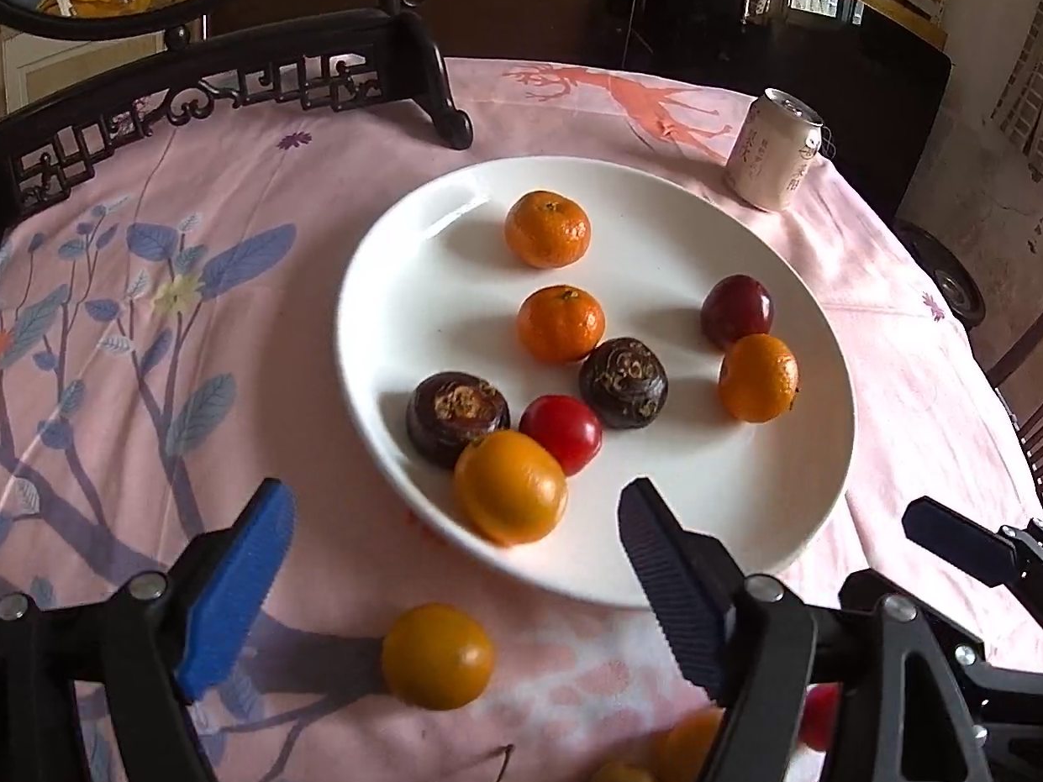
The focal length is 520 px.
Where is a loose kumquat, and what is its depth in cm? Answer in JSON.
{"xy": [438, 656], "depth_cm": 13.4}
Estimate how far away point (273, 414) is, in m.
0.209
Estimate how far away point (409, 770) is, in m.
0.131
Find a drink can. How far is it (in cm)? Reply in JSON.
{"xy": [776, 150], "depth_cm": 31.4}
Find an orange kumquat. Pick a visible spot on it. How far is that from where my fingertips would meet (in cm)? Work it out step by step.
Where the fingertips would meet: pixel (453, 481), depth ≈ 13.1 cm
Orange kumquat: pixel (509, 486), depth ≈ 15.8 cm
Ahead = object depth − fingertip depth = 15.8 − 13.1 = 2.7 cm
Right of the fingertips ≈ 1.8 cm
Down from the fingertips ≈ 0.9 cm
Total distance = √(ahead² + right² + down²) = √(2.7² + 1.8² + 0.9²) = 3.4 cm
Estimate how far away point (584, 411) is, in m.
0.188
